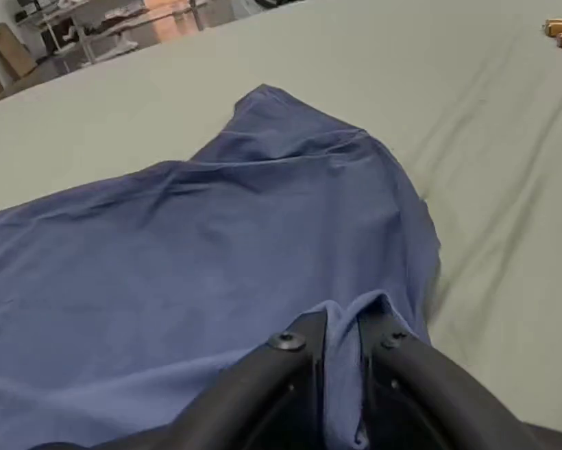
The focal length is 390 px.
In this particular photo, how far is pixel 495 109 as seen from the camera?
34.9cm

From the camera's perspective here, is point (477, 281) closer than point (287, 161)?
Yes

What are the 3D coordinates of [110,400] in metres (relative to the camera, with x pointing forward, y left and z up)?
(0.239, 0.118, -0.122)

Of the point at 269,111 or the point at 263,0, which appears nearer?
the point at 269,111

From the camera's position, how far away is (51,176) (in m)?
0.538

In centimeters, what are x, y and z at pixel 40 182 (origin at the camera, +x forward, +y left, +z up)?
(53.5, 37.2, 4.6)

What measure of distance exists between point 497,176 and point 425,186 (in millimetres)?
62

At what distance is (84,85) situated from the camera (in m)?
0.875

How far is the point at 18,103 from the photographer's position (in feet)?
3.216

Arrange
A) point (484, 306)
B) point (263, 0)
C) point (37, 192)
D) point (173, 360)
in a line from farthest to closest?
point (263, 0) > point (37, 192) > point (173, 360) > point (484, 306)

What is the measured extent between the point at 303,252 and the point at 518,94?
0.298m

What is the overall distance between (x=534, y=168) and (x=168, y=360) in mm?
321

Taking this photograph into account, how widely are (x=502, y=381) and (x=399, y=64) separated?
432 mm

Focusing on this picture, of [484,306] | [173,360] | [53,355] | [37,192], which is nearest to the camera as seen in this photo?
[484,306]

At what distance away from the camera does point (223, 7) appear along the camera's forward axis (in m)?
4.372

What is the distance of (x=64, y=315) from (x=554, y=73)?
59.1cm

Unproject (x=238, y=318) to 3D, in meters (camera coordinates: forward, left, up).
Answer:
(0.266, 0.030, -0.065)

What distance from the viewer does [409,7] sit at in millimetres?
654

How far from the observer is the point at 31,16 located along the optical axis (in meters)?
4.719

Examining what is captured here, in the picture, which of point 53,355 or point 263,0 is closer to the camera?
point 53,355

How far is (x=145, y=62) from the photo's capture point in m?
0.854

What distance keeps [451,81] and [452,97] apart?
1.60 inches

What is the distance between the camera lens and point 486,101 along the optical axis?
0.364 m
